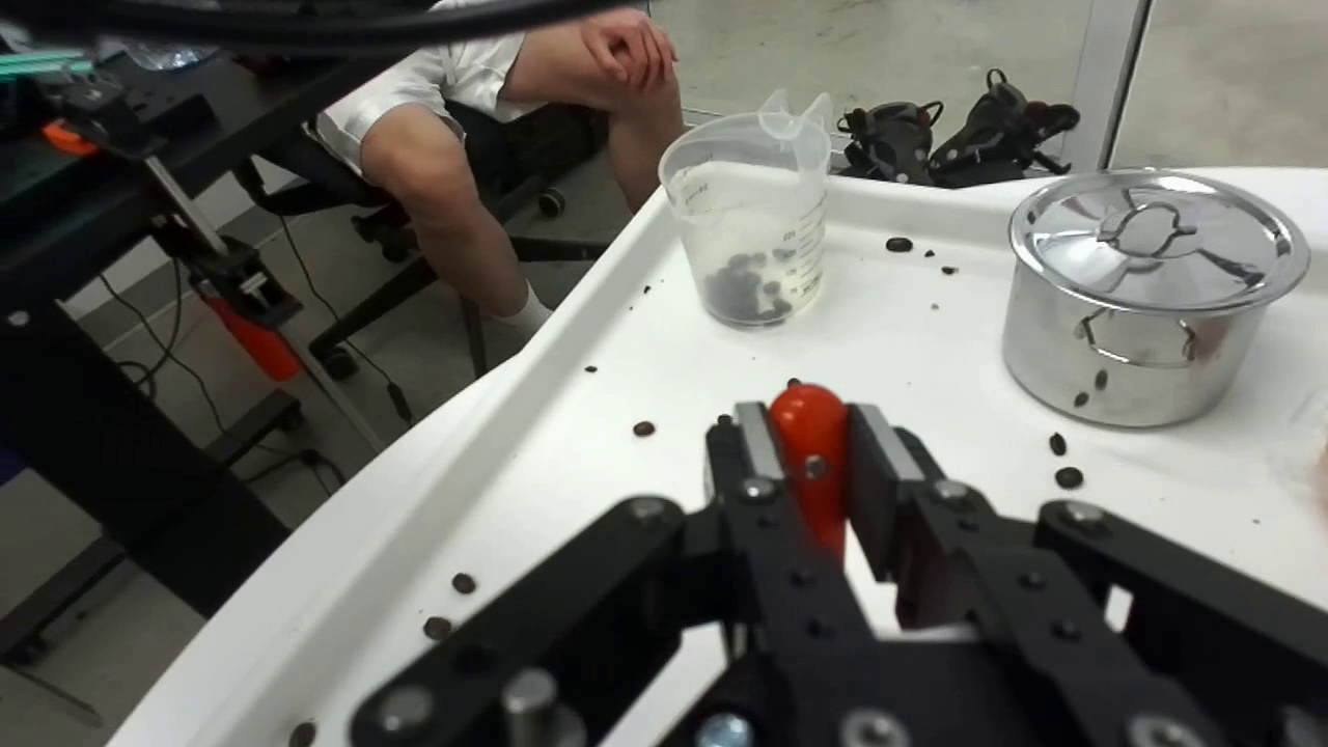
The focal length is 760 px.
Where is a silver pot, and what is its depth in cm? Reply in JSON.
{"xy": [1159, 252], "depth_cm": 29.0}
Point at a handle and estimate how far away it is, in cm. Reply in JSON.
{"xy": [1085, 323], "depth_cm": 28.9}
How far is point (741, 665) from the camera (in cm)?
9.9
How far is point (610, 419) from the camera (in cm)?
37.3
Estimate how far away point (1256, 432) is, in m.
0.301
